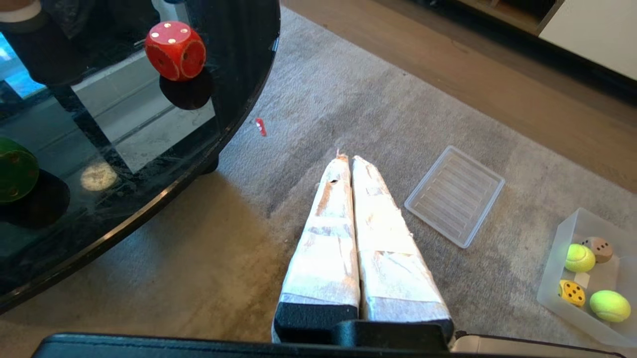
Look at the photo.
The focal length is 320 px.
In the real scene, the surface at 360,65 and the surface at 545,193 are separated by 693 mm, point to point.
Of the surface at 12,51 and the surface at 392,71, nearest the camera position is the surface at 12,51.
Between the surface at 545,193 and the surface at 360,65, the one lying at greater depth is the surface at 360,65.
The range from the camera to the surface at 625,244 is 784 mm.
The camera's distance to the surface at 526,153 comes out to 970 mm.
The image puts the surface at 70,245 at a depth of 272 mm.
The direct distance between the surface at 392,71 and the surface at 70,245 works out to 1057 mm.
